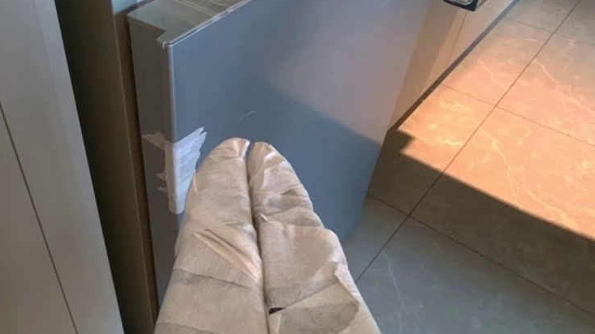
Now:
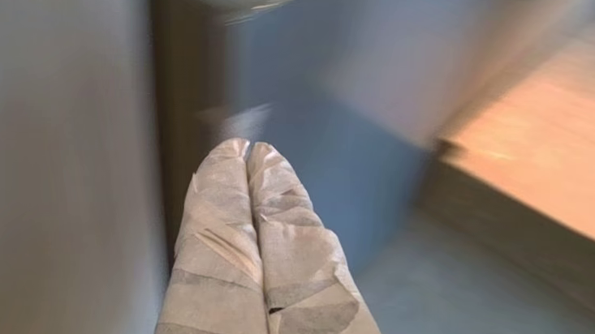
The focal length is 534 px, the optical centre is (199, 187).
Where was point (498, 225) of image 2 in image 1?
[453, 212]
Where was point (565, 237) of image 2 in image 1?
[516, 219]
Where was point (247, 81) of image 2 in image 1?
[186, 102]
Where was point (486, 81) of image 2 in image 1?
[431, 70]
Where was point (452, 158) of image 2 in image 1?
[405, 148]
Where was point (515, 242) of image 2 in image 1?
[470, 228]
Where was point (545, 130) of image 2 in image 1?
[490, 115]
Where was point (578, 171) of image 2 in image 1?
[524, 153]
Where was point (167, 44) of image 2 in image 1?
[99, 67]
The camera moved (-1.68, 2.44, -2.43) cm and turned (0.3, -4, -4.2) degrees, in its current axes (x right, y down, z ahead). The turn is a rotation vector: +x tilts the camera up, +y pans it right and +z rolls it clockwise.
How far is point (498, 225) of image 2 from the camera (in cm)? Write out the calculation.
Match in image 1: (453, 212)
Lens distortion: small
Without the rotation = (453, 212) rotated by (-0.3, 4, 4.2) degrees = (498, 236)
Disparity in y = 236 − 225 = 11 px
Pixels from centre = 236 − 187 = 49 px
Depth = (focal length × move down − pixels from centre × move ahead) ÷ disparity = (534 × 2.44 − 49 × (-2.43)) ÷ 11 = (1302.96 − (-119.07)) ÷ 11 = 1422.03 ÷ 11 = 129.3 cm
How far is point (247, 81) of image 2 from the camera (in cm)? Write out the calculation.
Match in image 1: (186, 102)
Lens distortion: small
Without the rotation = (186, 102) rotated by (-0.3, 4, 4.2) degrees = (229, 105)
Disparity in y = 105 − 81 = 24 px
Pixels from centre = 105 − 187 = -82 px
Depth = (focal length × move down − pixels from centre × move ahead) ÷ disparity = (534 × 2.44 − (-82) × (-2.43)) ÷ 24 = (1302.96 − 199.26) ÷ 24 = 1103.7 ÷ 24 = 46.0 cm
